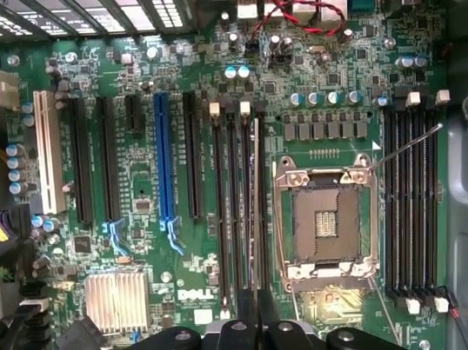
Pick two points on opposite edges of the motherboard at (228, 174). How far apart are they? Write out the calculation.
Physical size ≈ 31.9 cm
Edges: (10, 173), (446, 175)
Size in the image = sqrt((446 - 10)^2 + (175 - 173)^2) = 436 px
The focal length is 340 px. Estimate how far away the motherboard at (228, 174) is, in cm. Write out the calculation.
Depth = focal length * physical size / size in the image = 340 * 31.9 / 436 = 24.9 cm
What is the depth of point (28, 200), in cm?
25.5
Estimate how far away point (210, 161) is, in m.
0.252
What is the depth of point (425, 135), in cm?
24.5
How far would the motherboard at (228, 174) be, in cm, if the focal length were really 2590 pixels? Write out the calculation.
Depth = focal length * physical size / size in the image = 2590 * 31.9 / 436 = 189.5 cm
